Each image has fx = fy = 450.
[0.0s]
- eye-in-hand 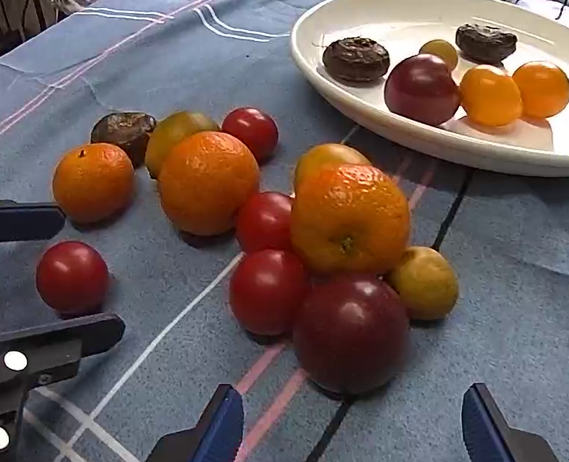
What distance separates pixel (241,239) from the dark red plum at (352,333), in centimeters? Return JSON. {"value_cm": 7.2}
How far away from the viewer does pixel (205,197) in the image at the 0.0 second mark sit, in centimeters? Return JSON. {"value_cm": 18.1}
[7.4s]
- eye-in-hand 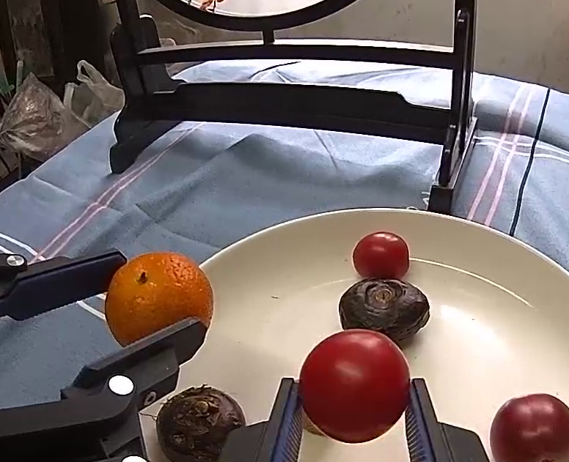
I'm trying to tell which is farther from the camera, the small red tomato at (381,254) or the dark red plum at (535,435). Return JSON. {"value": "small red tomato"}
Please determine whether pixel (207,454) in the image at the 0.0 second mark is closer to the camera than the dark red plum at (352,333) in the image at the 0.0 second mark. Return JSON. {"value": true}
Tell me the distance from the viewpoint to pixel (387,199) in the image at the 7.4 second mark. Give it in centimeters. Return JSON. {"value_cm": 34.9}
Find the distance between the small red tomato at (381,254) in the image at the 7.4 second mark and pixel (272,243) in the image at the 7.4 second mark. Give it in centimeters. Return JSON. {"value_cm": 6.7}
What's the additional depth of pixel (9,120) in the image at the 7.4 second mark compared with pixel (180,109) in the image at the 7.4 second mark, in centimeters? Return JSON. {"value_cm": 53.1}
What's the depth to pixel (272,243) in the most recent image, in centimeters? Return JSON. {"value_cm": 27.3}
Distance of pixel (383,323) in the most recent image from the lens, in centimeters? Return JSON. {"value_cm": 21.6}
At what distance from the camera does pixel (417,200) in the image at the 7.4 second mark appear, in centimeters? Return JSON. {"value_cm": 34.5}
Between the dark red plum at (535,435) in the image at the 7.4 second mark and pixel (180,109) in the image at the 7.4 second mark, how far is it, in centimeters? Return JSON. {"value_cm": 44.4}
